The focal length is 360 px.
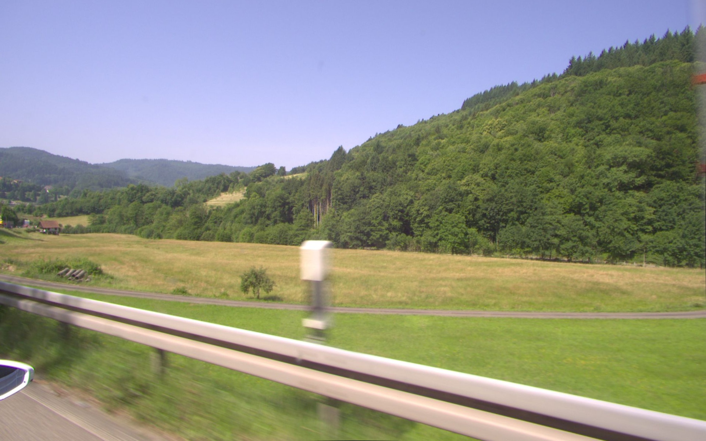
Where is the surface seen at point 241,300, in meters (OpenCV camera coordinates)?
(-14.84, 9.29, 47.61)

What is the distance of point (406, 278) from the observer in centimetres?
6393

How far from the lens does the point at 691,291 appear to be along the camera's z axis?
56.8m

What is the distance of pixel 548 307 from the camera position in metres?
48.0

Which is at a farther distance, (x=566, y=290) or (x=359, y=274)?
(x=359, y=274)

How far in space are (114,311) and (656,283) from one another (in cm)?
8018

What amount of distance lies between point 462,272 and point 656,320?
1370 inches

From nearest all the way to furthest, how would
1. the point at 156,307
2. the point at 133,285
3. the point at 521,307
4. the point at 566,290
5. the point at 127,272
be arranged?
the point at 156,307 → the point at 521,307 → the point at 133,285 → the point at 566,290 → the point at 127,272

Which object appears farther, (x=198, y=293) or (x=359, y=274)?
(x=359, y=274)

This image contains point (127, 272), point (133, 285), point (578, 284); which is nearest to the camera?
point (133, 285)

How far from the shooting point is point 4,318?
5.19 m

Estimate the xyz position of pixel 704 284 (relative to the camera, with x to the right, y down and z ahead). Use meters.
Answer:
(63.49, 10.01, 65.24)

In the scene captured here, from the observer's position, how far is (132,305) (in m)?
40.8

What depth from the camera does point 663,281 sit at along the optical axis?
6558 cm

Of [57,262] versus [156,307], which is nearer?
[156,307]

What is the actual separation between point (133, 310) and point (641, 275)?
88719mm

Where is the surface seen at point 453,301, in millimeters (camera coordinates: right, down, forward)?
(14162, 10094, 51341)

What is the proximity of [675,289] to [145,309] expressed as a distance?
75.5 meters

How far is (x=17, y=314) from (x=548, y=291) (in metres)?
61.9

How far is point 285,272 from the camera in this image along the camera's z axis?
67823mm

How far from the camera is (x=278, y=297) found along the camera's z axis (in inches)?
2071

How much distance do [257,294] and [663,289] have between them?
2490 inches

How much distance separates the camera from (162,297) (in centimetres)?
4648
